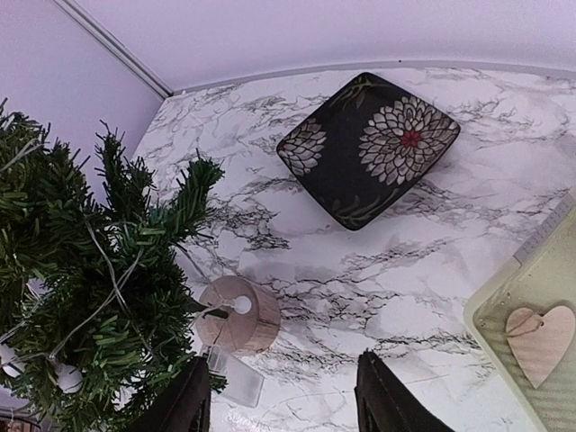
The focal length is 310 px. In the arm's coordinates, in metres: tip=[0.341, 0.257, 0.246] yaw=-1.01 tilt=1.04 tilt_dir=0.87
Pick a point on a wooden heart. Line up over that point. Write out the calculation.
Wooden heart: pixel (538, 339)
Where the gripper would land: (392, 364)
Error right in the picture ≈ 0.151 m
Error up in the picture ≈ -0.006 m (measured parallel to the ground, though from here the point appears above the landing spot)
Picture right, in the arm's axes = (cos(yaw), sin(yaw)) = (cos(-1.01), sin(-1.01)) = (0.532, -0.847)
Picture up, in the arm's axes = (-sin(yaw), cos(yaw)) = (0.847, 0.532)
Move = error right * picture right + error up * picture up = 0.151 * (0.532, -0.847) + (-0.006) * (0.847, 0.532) = (0.075, -0.131) m
Goal = tip + move = (0.341, 0.257) + (0.075, -0.131) = (0.416, 0.126) m
Distance to move = sqrt(0.075^2 + (-0.131)^2) = 0.151 m
Lined up already (within 0.02 m)? 0.151 >= 0.02, so no
